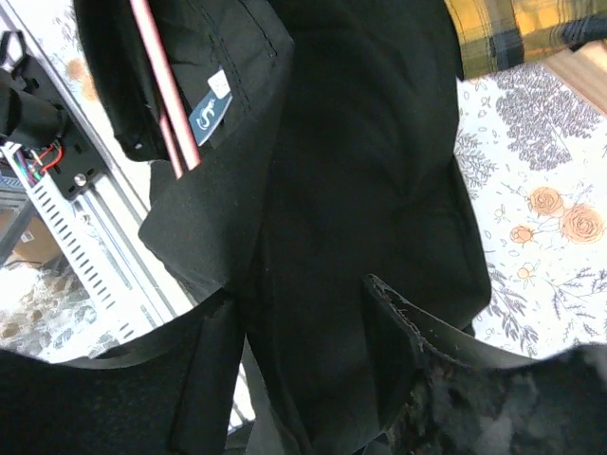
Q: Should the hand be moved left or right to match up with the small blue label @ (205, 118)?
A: left
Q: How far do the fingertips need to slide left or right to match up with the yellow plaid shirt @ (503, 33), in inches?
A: 6.9 to the right
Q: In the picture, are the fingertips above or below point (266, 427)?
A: Above
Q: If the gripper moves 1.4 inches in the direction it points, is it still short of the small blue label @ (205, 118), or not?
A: Yes
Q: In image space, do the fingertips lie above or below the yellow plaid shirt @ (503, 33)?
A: Below
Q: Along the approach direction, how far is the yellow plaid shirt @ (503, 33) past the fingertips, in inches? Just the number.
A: 10.5
